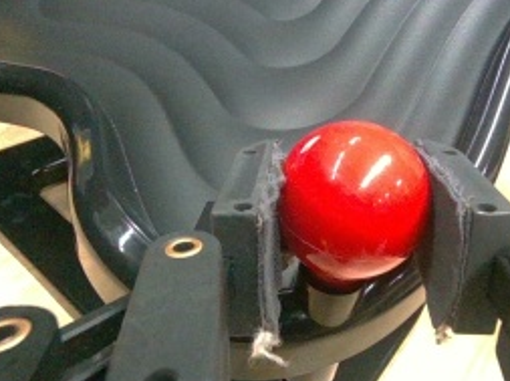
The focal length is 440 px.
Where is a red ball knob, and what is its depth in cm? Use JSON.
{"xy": [355, 196], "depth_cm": 8.2}
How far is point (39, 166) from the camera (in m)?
0.288
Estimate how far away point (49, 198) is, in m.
0.269
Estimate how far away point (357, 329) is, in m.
0.101
